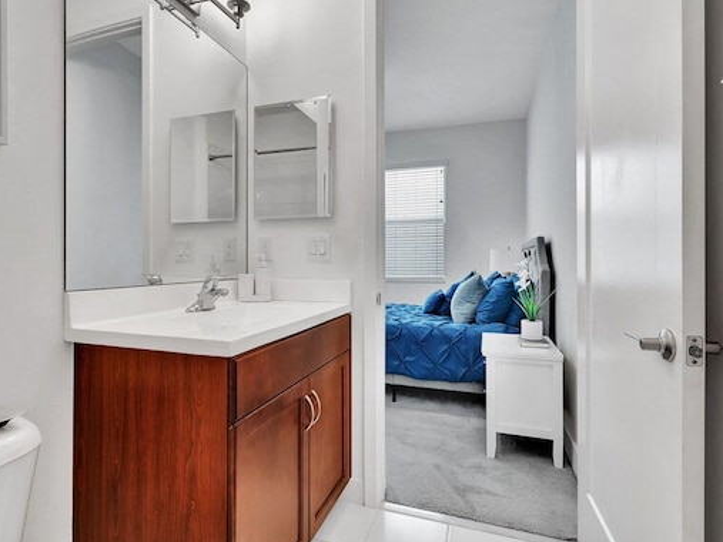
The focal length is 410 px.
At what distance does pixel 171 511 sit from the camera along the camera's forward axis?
981 mm

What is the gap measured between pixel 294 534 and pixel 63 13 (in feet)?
5.44

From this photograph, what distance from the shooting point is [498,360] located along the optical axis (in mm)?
2248

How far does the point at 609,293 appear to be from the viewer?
125cm

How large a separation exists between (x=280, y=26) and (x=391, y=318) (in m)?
2.25

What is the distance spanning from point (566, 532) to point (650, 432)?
0.97 m

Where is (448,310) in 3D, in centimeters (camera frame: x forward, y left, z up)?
(376, -78, -36)

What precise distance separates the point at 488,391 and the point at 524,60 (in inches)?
110

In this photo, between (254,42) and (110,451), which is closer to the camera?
(110,451)

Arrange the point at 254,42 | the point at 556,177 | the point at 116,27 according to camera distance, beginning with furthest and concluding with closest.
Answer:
the point at 556,177
the point at 254,42
the point at 116,27

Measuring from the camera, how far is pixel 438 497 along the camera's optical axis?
6.11 ft

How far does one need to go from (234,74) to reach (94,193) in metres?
0.96

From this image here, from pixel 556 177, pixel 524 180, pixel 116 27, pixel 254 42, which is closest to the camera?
pixel 116 27

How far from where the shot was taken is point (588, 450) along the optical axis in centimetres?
145

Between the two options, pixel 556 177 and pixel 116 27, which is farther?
pixel 556 177

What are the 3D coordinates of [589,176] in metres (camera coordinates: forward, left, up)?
(1.44, -0.77, 0.32)

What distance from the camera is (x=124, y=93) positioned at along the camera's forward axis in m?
1.29

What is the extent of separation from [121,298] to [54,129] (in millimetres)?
522

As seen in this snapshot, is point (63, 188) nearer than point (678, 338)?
No

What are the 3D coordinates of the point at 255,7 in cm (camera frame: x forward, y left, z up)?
(190, 51, 126)

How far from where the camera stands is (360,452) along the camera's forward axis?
1.77 meters

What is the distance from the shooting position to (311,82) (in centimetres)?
181

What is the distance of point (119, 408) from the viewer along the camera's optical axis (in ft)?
3.39
